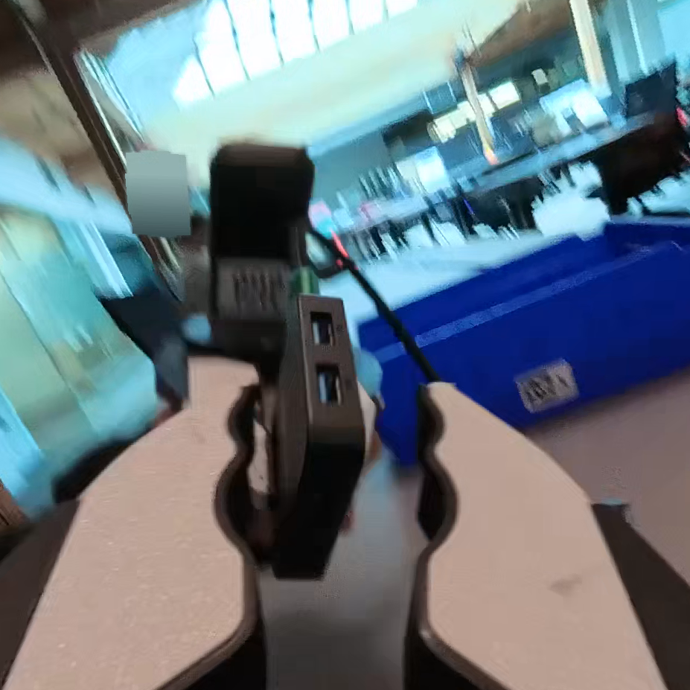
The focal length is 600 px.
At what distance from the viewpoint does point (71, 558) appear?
0.256 feet

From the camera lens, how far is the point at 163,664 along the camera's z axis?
6.3 cm

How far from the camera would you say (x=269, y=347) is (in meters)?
0.263

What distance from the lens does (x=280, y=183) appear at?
0.887ft

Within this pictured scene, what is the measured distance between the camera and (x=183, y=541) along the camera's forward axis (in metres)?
0.082

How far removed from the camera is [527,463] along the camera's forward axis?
0.328 feet

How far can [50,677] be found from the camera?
61 millimetres

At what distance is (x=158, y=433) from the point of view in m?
0.106

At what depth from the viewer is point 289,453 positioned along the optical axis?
14.6cm
